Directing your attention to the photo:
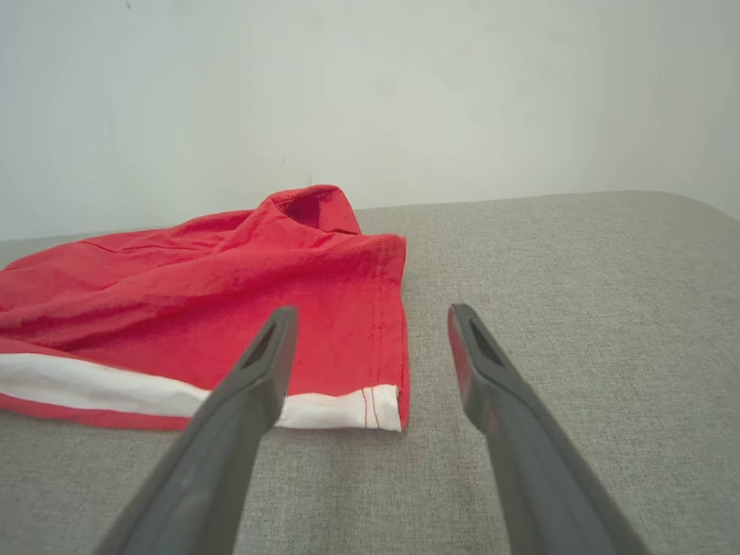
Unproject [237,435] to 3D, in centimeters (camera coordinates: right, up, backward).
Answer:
(-2.6, -3.1, -7.1)

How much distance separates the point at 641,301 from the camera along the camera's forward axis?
0.792ft

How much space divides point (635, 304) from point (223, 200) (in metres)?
0.586

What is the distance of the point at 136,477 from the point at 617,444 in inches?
9.17

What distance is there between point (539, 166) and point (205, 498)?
62.4 centimetres

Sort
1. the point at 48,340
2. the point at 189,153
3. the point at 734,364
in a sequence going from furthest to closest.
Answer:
1. the point at 189,153
2. the point at 48,340
3. the point at 734,364

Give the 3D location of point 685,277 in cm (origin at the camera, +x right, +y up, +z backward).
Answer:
(23.2, 0.0, -26.0)

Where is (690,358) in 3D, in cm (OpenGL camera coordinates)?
(18.2, -4.5, -19.7)

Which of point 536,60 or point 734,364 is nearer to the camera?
point 734,364

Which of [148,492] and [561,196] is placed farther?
[561,196]

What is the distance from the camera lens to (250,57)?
21.10 inches

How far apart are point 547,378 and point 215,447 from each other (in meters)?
0.183

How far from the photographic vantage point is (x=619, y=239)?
0.316 m

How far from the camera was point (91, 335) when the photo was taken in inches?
9.35

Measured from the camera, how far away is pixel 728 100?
50.9 cm

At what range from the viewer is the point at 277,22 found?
0.515m

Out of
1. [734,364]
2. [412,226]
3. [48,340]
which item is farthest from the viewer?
[412,226]

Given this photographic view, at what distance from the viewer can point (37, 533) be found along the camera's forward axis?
6.38 inches

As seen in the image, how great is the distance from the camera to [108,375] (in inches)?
7.88

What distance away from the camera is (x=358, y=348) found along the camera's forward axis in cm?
22.3

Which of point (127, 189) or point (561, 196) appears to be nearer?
point (561, 196)

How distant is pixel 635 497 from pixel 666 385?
2.78 inches

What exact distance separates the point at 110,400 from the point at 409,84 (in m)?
0.515
